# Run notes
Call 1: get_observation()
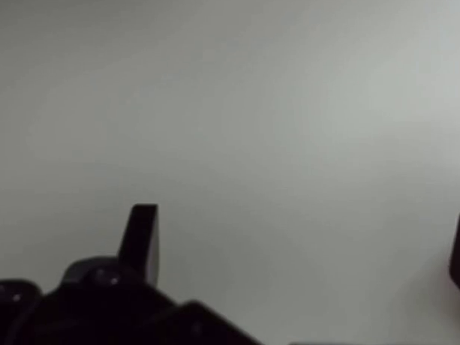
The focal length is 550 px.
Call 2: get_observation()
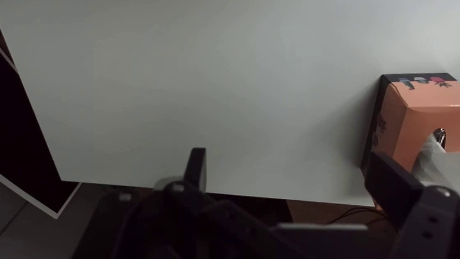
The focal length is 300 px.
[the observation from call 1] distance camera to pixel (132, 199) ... 27.1 in
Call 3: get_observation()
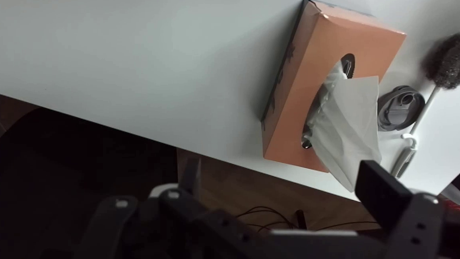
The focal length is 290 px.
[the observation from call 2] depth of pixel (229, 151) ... 27.6 in
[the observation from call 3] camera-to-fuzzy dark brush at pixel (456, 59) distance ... 18.0 in
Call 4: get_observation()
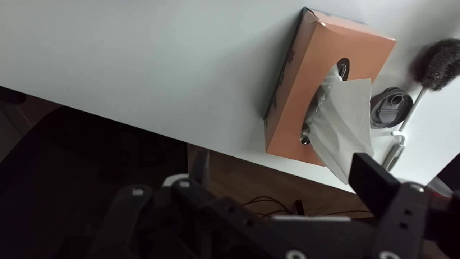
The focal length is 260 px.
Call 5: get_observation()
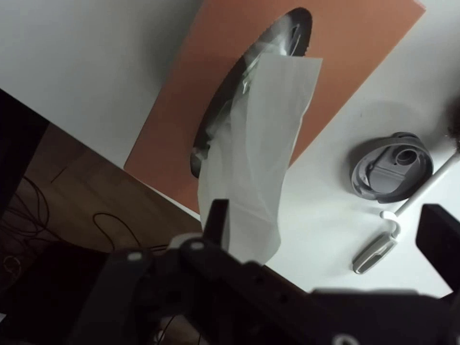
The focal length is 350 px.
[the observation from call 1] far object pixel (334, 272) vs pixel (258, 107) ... Pixel (334, 272)
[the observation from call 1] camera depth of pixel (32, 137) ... 25.4 in
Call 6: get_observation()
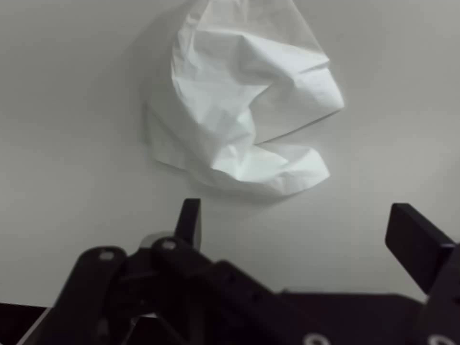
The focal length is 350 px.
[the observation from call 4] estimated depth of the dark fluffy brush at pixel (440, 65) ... 17.6 in
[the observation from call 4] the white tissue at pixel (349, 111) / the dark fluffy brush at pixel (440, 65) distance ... 9.0 in
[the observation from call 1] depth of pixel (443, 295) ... 30.4 in
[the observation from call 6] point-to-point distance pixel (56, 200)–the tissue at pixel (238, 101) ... 9.9 in
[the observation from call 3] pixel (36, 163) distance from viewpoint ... 27.0 in
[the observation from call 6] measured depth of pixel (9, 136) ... 15.3 in
